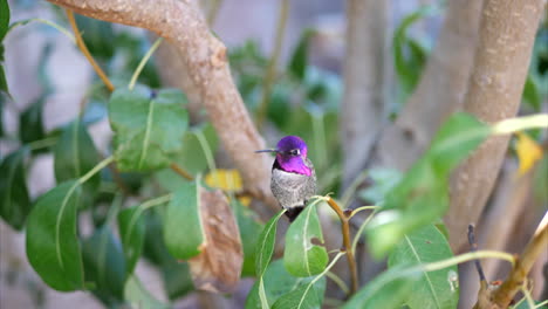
1. From the image, estimate how long the green leaf at (425, 184) really is. Reply in plain English.
I'd guess 3.7 inches.
2. I'd like to know the width of the hummingbird. Reply in plain English.
Probably around 1.2 inches.
3. Tell me the distance between the camera and the slender brown branch at (347, 242). Reply in plain English.
Looks like 24.8 inches.
